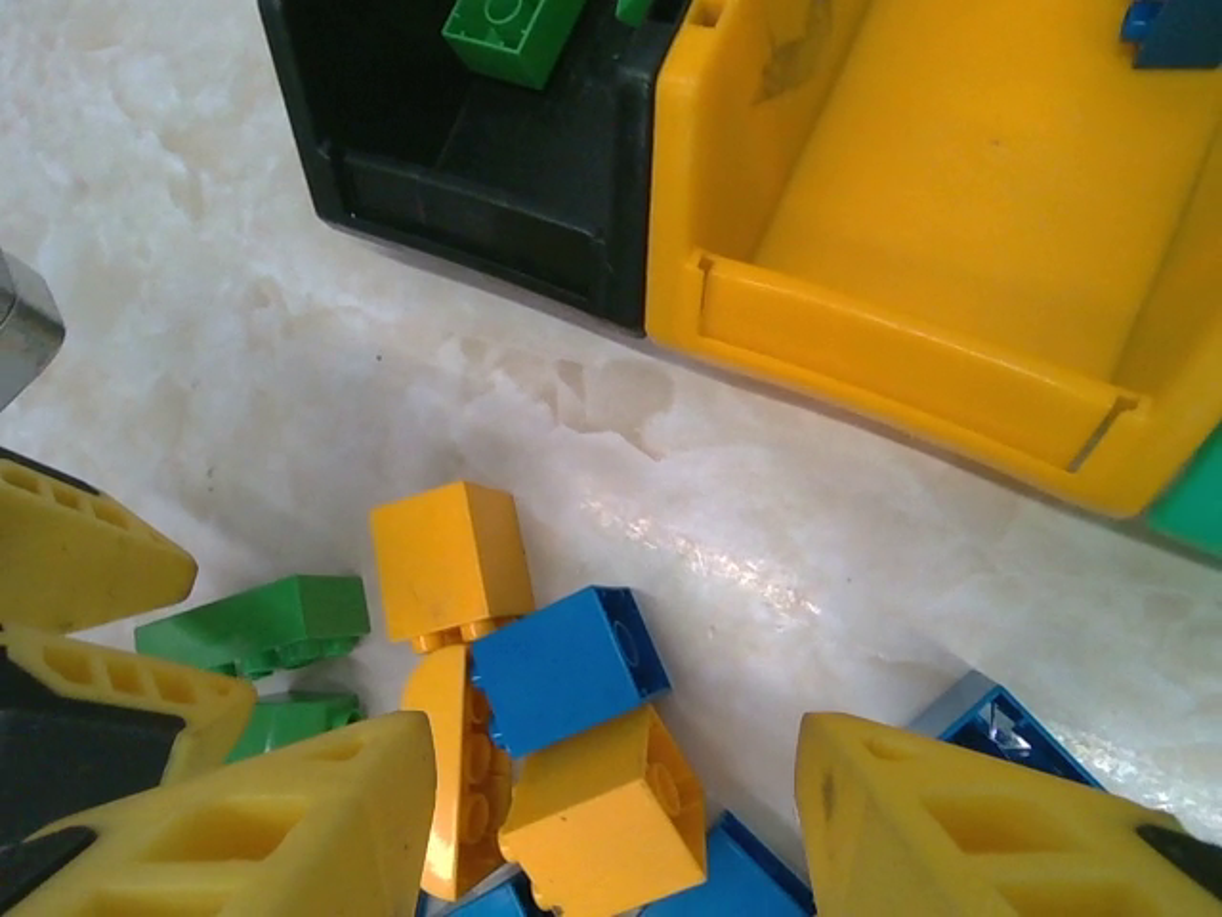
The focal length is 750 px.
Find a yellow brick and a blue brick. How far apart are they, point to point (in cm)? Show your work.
Yellow brick: at (604, 826), depth ≈ 17.2 cm
Blue brick: at (558, 673), depth ≈ 19.0 cm
Difference in the image plane ≈ 3.3 cm
Depth difference = 19.0 − 17.2 = 1.8 cm
Total distance = √(difference in the image plane² + depth difference²) = √(3.3² + 1.8²) = 3.8 cm
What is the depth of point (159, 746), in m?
0.149
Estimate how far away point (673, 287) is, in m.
0.184
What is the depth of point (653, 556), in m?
0.219
